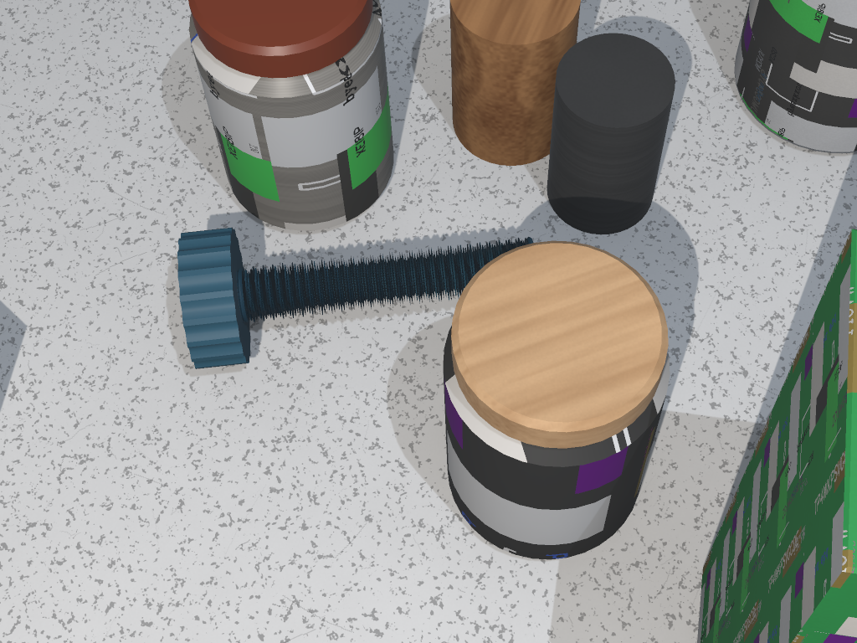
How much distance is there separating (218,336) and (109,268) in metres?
0.08

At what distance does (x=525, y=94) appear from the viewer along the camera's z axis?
509 mm

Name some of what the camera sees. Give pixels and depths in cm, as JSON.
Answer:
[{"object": "jar", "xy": [552, 397], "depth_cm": 38.5}, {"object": "cylinder", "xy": [608, 131], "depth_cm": 47.6}]

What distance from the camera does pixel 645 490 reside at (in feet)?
1.58

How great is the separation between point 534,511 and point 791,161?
0.650 ft

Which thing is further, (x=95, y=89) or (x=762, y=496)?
(x=95, y=89)

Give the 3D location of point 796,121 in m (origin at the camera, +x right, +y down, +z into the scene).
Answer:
(0.138, -0.075, 0.533)

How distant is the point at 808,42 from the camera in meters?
0.50

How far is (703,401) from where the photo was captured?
498mm

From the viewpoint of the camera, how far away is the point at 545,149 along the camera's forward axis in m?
0.55

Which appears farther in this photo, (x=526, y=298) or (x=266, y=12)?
(x=266, y=12)

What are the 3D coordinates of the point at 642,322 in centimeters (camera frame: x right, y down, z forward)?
(6.0, 0.0, 39.5)

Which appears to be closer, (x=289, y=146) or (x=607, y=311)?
(x=607, y=311)

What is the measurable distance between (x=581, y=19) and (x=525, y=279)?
214mm

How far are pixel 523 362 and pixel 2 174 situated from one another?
0.26 m

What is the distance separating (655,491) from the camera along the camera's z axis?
19.01 inches

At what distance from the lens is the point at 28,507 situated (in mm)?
486

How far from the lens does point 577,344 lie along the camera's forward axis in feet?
1.29
